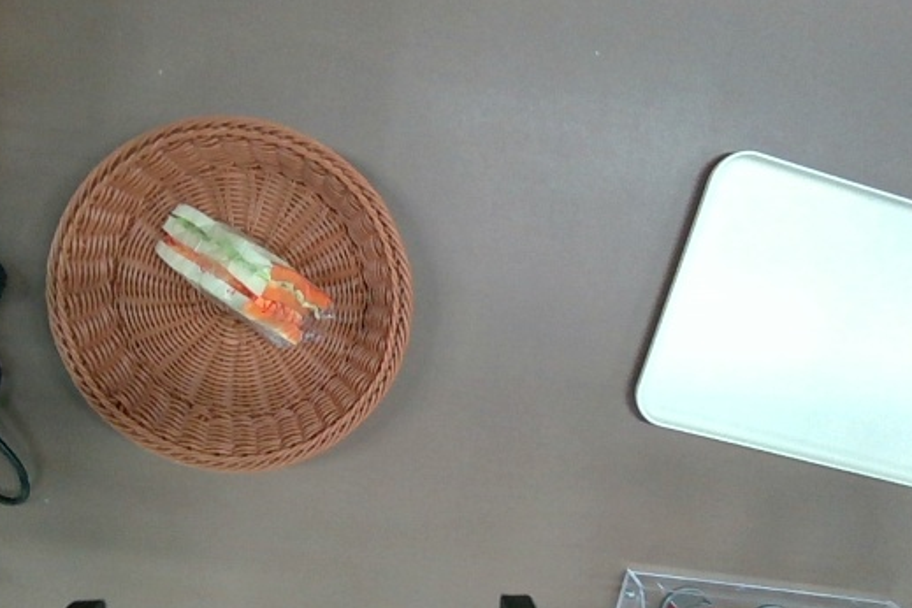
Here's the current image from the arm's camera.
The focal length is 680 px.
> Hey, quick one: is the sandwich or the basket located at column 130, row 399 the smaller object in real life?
sandwich
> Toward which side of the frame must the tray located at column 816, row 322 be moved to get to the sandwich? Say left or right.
left
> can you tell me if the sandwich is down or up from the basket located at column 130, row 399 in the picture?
up
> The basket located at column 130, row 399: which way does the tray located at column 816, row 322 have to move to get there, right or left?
left
